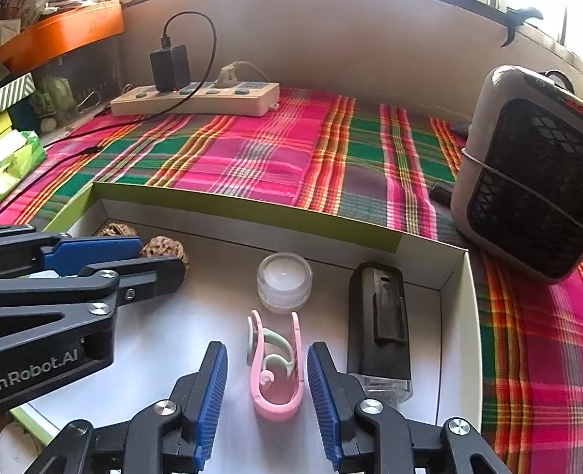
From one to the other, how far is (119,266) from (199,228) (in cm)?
7.6

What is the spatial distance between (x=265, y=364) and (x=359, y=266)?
68mm

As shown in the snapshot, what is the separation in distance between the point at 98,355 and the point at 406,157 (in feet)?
0.982

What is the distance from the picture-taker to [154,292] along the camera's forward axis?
4.54 inches

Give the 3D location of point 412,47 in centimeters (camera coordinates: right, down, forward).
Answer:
(18.7, -29.2, 35.9)

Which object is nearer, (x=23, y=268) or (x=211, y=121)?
(x=23, y=268)

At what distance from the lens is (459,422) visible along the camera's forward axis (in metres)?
0.063

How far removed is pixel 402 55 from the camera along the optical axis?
1.223ft

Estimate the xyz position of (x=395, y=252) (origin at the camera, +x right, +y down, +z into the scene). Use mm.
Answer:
(54, 7, 150)

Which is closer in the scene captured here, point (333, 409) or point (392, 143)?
point (333, 409)

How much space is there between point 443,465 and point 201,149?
0.293m

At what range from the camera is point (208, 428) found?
0.070 m

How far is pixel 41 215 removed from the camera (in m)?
0.207

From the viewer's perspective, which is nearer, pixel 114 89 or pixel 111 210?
pixel 111 210

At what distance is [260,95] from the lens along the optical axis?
1.073ft

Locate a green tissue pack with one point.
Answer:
(0,174)

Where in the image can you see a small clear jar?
(283, 283)

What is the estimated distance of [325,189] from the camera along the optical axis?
0.746ft

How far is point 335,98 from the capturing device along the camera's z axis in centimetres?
40.4
